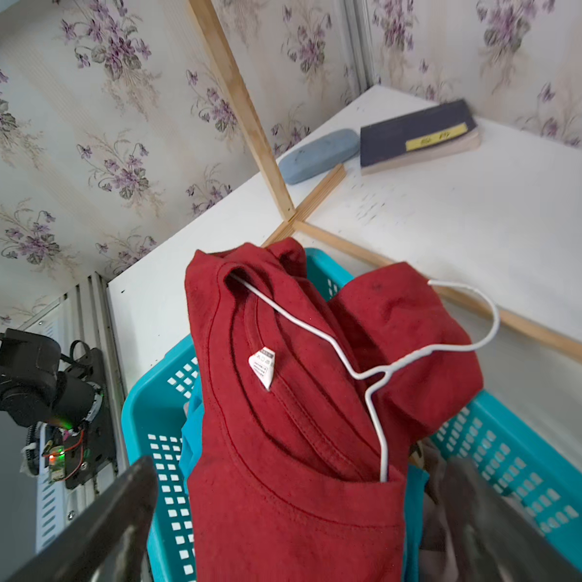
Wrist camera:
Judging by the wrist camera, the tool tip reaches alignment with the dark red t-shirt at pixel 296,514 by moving down.
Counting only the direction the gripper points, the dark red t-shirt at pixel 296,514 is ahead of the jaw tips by 1.6 inches.
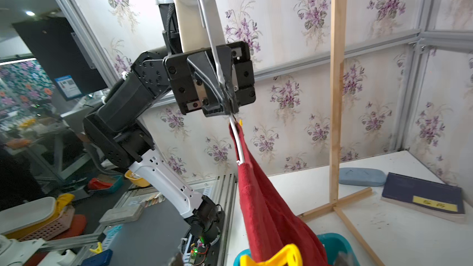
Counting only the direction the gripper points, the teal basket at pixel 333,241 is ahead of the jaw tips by 9.5 inches.
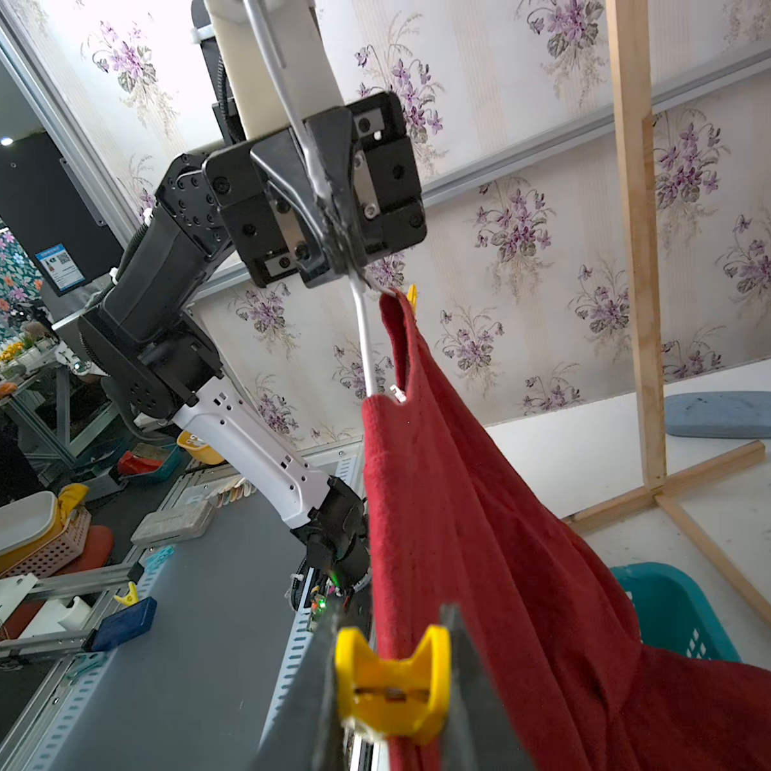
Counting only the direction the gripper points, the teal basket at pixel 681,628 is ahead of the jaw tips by 7.1 inches.
